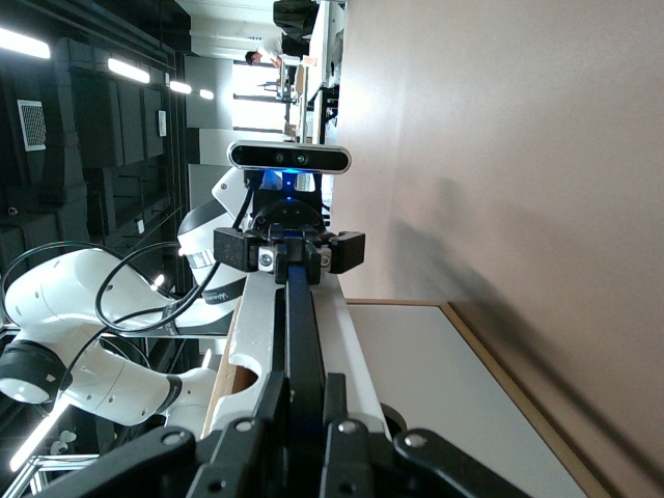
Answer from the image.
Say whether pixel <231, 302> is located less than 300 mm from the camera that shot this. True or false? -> false
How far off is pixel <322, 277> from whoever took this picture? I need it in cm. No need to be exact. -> 28 cm
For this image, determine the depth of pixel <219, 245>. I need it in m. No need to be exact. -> 0.31 m
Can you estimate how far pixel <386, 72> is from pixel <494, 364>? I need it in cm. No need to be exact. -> 58 cm
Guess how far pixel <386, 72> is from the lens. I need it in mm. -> 720 mm
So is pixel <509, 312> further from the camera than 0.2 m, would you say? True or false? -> true
